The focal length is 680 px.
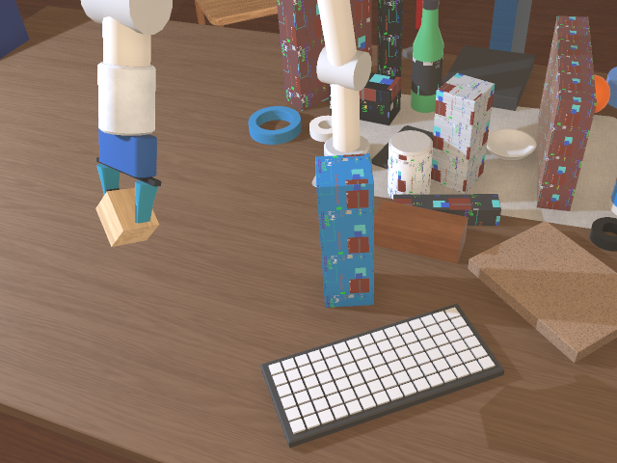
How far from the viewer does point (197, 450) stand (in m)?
0.850

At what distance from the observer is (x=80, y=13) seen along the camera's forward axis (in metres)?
1.910

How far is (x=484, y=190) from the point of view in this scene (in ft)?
3.938

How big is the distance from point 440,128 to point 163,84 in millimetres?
719

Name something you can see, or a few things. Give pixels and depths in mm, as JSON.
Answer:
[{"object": "bowl", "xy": [510, 144], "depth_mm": 1294}, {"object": "can", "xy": [410, 163], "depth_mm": 1122}, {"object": "block", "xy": [123, 218], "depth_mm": 782}]

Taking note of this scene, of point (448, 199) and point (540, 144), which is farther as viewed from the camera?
point (540, 144)

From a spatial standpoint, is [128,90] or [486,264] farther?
[486,264]

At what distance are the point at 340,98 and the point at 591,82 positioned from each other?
405mm

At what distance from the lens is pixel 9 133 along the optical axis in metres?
1.448

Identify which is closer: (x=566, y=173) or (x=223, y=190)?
(x=566, y=173)

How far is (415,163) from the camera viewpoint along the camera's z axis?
1.122 metres

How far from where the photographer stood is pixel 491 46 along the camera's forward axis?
248.2 cm

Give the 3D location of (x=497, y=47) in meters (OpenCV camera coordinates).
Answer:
(0.693, -0.672, 2.475)

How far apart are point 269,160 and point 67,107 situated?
20.66 inches

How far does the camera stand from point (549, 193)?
113.0 centimetres

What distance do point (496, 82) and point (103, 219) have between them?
936 mm

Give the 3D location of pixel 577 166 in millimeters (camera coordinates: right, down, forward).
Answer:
(431, -104, 1083)

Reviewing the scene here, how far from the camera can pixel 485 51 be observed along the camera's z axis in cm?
152.4
